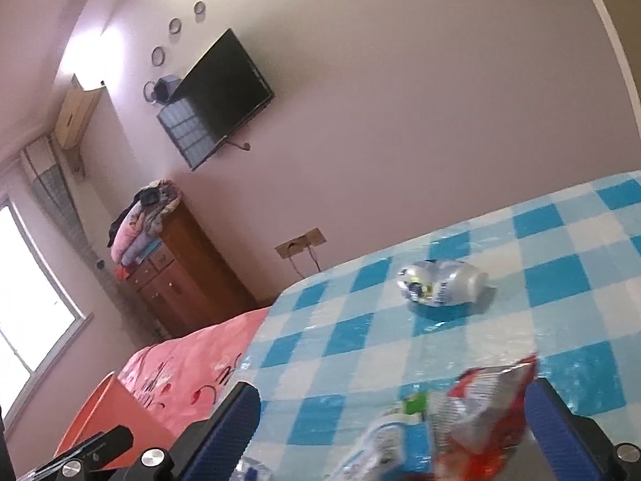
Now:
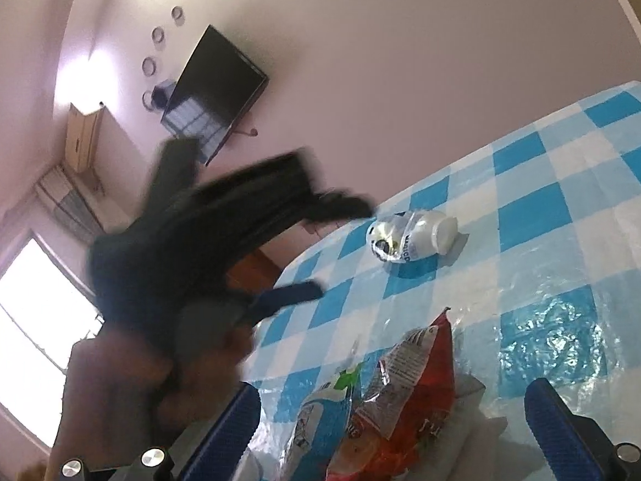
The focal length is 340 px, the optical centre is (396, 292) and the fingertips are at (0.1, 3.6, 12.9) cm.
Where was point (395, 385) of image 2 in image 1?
[490, 409]
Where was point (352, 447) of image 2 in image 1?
[450, 462]
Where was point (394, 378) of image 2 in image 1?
[491, 403]
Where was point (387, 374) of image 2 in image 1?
[475, 400]
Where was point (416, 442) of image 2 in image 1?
[501, 455]
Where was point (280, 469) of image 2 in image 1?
out of view
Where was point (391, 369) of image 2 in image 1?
[489, 396]
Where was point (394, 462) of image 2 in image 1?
[484, 472]
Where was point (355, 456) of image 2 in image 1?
[455, 469]
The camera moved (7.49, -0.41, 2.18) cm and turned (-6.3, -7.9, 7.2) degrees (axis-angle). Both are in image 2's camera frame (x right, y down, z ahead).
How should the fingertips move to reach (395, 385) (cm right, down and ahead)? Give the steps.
Match in image 1: (490, 409)
Lens distortion: small
Corrected for the turn = (490, 409) rotated by (6.3, 7.9, -7.2) degrees = (551, 358)
Disparity in x = 551 − 395 = 156 px
Pixels from centre = 551 − 396 = 155 px
Depth = (focal length × move right − pixels from centre × move ahead) / disparity = (340 × 7.49 − 155 × 2.18) / 156 = (2546.6 − 337.9) / 156 = 2208.7 / 156 = 14.2 cm
Right of the camera = (x − centre x) × depth / focal length = (395 − 396) × 14.2 / 340 = 0.0 cm
Down from the camera = (y − centre y) × depth / focal length = (385 − 292) × 14.2 / 340 = 3.9 cm
From the fingertips = (right, down, depth) − fingertips = (0.0, 3.9, 14.2) − (0.1, 3.6, 12.9) = (-0.1, 0.3, 1.3) cm
If I closed now, would that point be between the fingertips? maybe
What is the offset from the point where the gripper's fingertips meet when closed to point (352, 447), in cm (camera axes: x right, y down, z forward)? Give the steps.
Match in image 1: (450, 462)
Lens distortion: too large to triangulate
Estimated depth ≈ 13.2 cm
Right of the camera ≈ -1.9 cm
Down from the camera ≈ 6.6 cm
From the fingertips = (right, down, depth) − fingertips = (-1.9, 6.6, 13.2) − (0.1, 3.6, 12.9) = (-2.0, 3.0, 0.3) cm
If I closed now, would that point be between the fingertips? no
